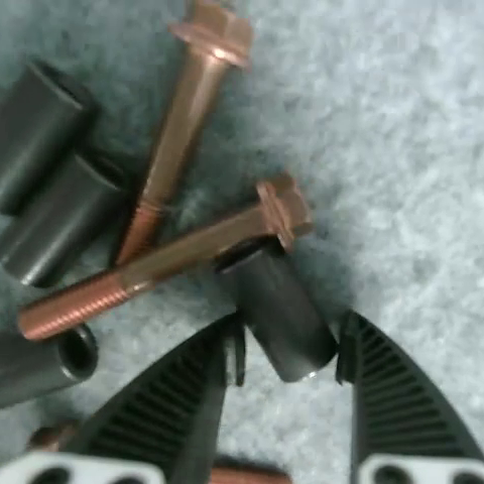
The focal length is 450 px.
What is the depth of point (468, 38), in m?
0.11
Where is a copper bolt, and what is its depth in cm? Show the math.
Location: (280, 214)
Edges: (43, 338), (304, 199)
Size in pixels = √((304 − 43)² + (338 − 199)²) = 296 px
Real size ≈ 7.2 cm
Depth = focal length × real size ÷ size in pixels = 450 × 7.2 ÷ 296 = 10.9 cm
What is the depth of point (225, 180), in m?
0.12
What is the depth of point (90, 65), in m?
0.11
